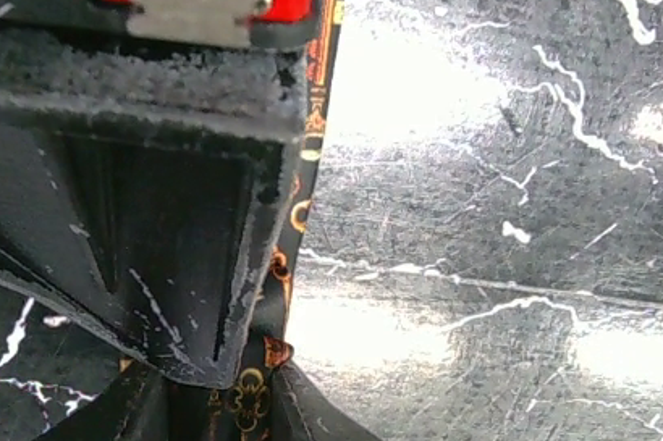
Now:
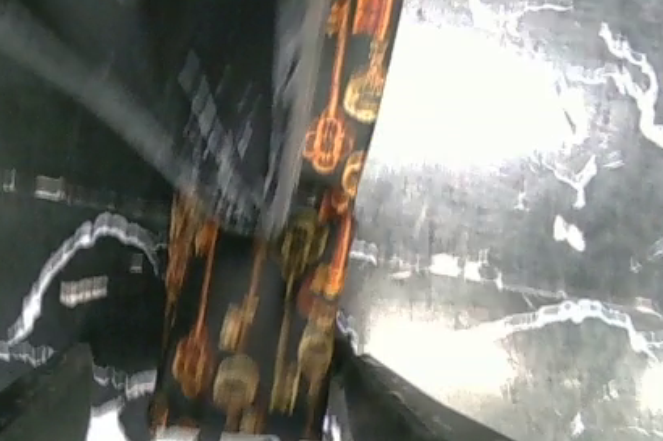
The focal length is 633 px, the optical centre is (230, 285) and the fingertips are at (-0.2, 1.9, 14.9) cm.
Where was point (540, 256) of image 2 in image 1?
[492, 250]
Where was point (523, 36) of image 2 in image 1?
[467, 51]
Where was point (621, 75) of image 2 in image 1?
[554, 83]
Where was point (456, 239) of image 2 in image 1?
[417, 241]
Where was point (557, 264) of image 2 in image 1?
[506, 257]
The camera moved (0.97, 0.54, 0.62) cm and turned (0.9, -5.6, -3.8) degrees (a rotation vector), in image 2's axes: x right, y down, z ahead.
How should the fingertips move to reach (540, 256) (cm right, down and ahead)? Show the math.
Same point in image 1: (492, 250)
Lens distortion: small
With the camera's turn undone = (492, 250) rotated by (-0.9, 5.6, 3.8) degrees = (569, 279)
Parallax in x = 569 - 540 = 29 px
Pixels from centre = 569 - 230 = 339 px
Depth = (focal length * move right - pixels from centre * move ahead) / parallax = (633 * 0.97 - 339 * 0.62) / 29 = (614.01 - 210.18) / 29 = 403.83 / 29 = 13.9 cm
Right of the camera = (x - centre x) * depth / focal length = (540 - 230) * 13.9 / 633 = 6.8 cm
Down from the camera = (y - centre y) * depth / focal length = (256 - 285) * 13.9 / 633 = -0.6 cm
Offset = (right, down, depth) - fingertips = (6.8, -0.6, 13.9) - (-0.2, 1.9, 14.9) = (7.0, -2.5, -1.0) cm
Would the fingertips close on that exact spot? no
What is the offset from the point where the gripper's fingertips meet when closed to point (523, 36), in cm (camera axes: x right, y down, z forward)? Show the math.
Same point in image 1: (467, 51)
Lens distortion: small
With the camera's turn undone = (467, 51) rotated by (-0.9, 5.6, 3.8) degrees = (554, 71)
Parallax in y = 71 - 36 = 35 px
Pixels from centre = 71 - 285 = -214 px
Depth = (focal length * move down - pixels from centre * move ahead) / parallax = (633 * 0.54 - (-214) * 0.62) / 35 = (341.82 - (-132.68)) / 35 = 474.5 / 35 = 13.6 cm
Right of the camera = (x - centre x) * depth / focal length = (523 - 230) * 13.6 / 633 = 6.3 cm
Down from the camera = (y - centre y) * depth / focal length = (36 - 285) * 13.6 / 633 = -5.3 cm
Offset = (right, down, depth) - fingertips = (6.3, -5.3, 13.6) - (-0.2, 1.9, 14.9) = (6.5, -7.2, -1.3) cm
Would the fingertips close on that exact spot? no
